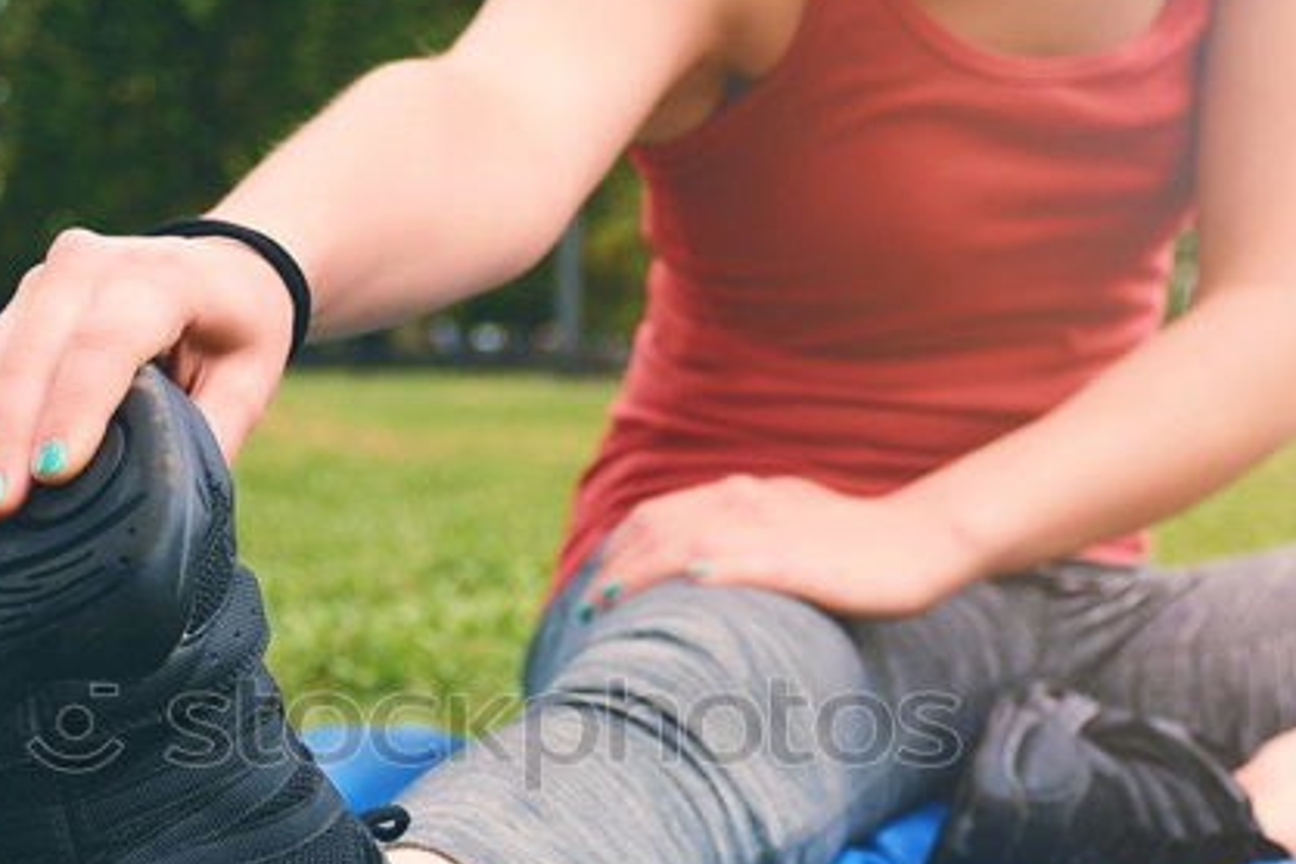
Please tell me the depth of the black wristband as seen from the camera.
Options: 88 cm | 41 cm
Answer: 88 cm
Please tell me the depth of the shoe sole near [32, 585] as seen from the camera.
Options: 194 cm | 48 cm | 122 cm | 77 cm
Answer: 77 cm
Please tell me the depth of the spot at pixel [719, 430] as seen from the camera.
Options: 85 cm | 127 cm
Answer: 127 cm
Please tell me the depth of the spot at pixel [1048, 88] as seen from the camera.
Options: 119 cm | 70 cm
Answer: 119 cm
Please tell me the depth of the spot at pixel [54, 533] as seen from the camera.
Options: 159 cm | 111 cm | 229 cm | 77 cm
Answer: 77 cm
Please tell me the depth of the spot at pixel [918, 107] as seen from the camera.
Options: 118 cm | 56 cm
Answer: 118 cm
